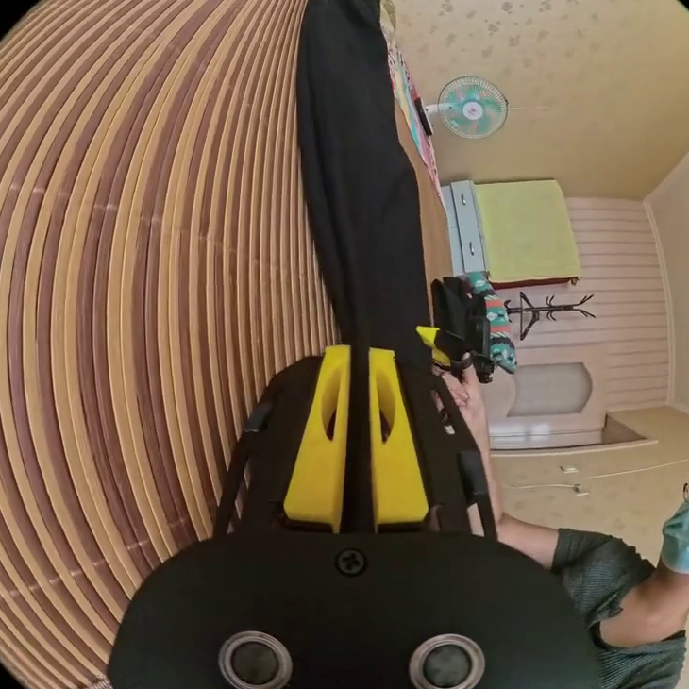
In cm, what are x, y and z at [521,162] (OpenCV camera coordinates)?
(152.5, -163.7, 169.8)

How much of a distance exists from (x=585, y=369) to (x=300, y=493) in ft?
9.91

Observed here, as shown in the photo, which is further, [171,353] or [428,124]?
[428,124]

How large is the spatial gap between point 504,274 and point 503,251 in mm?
212

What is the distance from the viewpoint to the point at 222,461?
3.66 inches

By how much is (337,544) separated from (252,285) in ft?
0.36

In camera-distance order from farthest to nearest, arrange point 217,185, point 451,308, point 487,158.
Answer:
1. point 487,158
2. point 451,308
3. point 217,185

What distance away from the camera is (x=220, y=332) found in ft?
0.33

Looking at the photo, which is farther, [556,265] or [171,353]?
[556,265]

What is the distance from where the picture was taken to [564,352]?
2018 millimetres

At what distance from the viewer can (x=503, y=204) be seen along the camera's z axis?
2017 mm

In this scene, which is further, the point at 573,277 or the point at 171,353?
the point at 573,277

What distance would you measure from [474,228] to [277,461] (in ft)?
8.36

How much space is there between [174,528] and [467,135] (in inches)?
74.22

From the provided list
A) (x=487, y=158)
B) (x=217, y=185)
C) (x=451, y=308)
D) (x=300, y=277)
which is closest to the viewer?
(x=217, y=185)

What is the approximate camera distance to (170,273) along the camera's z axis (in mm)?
82

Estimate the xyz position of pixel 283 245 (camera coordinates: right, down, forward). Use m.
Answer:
(-0.035, -0.055, 0.142)

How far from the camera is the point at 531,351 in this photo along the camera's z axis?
2157 mm

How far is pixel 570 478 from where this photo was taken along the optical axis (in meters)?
1.07

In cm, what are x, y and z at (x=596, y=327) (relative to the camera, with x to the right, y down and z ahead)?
(246.5, -19.7, 187.6)

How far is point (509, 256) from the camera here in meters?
2.03

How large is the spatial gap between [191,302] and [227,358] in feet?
0.09

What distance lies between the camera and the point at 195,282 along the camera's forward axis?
0.302ft
